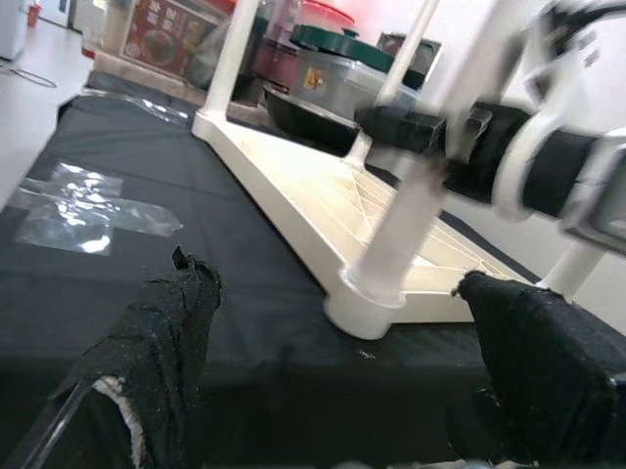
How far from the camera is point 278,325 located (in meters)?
0.283

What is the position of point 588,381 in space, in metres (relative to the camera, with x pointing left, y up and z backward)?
(-0.042, -0.022, -0.062)

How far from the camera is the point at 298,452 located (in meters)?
0.256

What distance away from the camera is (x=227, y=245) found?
363mm

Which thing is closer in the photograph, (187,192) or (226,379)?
(226,379)

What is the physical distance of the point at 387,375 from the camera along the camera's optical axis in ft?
0.933

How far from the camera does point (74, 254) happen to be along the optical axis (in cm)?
25.8

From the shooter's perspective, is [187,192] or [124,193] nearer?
[124,193]

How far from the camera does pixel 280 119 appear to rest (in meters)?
1.106

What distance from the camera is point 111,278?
253 mm

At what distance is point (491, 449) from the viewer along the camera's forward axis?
77 mm

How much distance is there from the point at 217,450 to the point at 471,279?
19.0cm

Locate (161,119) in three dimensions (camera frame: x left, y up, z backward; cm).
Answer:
(26.0, 19.7, -66.1)

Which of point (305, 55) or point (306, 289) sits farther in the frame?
point (305, 55)

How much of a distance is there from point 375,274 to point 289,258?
11.9cm

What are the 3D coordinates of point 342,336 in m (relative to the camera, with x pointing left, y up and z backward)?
(-0.020, -0.076, -0.305)

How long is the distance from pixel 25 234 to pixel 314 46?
3.137ft

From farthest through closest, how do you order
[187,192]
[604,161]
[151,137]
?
[151,137]
[187,192]
[604,161]

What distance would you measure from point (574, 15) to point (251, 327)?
0.260 metres

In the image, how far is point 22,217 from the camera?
0.893ft

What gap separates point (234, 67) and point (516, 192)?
55.4 cm

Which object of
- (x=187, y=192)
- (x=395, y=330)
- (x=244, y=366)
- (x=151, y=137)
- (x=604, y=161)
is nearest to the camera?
(x=604, y=161)

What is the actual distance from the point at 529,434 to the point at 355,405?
208 millimetres
